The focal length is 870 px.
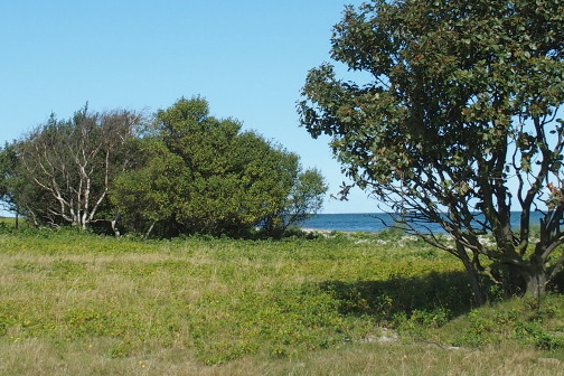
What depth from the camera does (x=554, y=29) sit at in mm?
17004

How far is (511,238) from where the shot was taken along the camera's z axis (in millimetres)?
18701

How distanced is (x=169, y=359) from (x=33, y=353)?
2.57 meters

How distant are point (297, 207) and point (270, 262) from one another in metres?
21.5

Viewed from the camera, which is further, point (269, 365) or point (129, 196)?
point (129, 196)

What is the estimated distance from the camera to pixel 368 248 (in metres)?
43.0

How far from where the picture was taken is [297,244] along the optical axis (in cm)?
4554

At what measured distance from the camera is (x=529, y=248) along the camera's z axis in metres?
22.6

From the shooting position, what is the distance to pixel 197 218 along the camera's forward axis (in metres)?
51.7

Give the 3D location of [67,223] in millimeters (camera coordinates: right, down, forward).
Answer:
(-15421, 2501, 62856)

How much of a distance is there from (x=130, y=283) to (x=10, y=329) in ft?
25.4

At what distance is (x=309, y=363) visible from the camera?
15.9m

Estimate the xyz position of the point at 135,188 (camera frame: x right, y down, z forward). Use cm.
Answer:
(-867, 1, 5181)

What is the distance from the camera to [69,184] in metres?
57.8

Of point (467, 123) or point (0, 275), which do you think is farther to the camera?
point (0, 275)

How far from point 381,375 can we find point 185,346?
173 inches

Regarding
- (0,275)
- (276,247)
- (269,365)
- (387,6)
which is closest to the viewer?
(269,365)

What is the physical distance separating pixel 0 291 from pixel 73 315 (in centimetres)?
563

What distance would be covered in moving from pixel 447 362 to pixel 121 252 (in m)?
26.1

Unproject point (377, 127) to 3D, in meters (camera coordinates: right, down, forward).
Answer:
(1.96, -1.27, 18.06)

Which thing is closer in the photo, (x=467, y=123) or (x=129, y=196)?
(x=467, y=123)

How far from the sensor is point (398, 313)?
65.1 feet

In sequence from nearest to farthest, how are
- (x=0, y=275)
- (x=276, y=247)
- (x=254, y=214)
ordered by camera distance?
1. (x=0, y=275)
2. (x=276, y=247)
3. (x=254, y=214)
